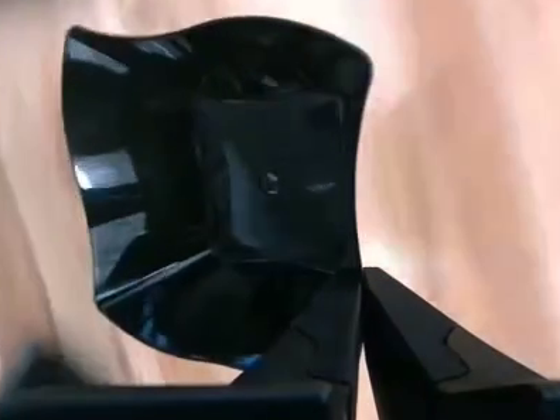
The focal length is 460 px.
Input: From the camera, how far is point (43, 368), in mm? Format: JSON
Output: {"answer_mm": 268}
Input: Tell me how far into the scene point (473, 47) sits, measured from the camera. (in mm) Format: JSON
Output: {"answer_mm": 192}
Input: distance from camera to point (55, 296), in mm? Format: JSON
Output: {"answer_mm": 261}
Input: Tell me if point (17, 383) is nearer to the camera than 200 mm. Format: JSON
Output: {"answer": false}
